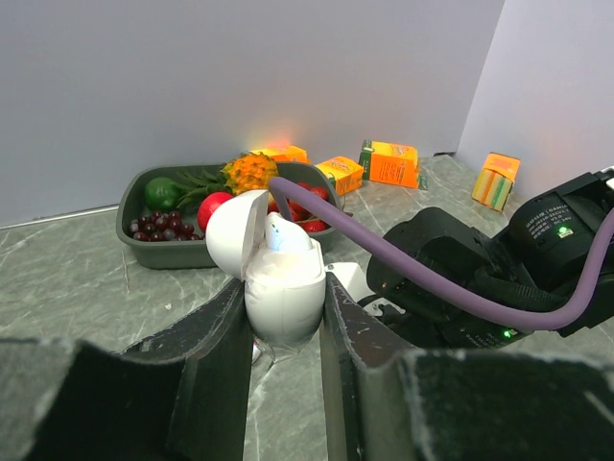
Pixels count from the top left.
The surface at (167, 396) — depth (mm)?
About 51 millimeters
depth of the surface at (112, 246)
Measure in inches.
About 23.9 inches
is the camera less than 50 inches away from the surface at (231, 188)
Yes
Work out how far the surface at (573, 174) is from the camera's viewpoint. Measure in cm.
About 77.8 centimeters
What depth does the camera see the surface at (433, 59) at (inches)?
About 33.3 inches
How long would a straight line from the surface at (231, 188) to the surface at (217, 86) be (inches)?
About 7.7 inches
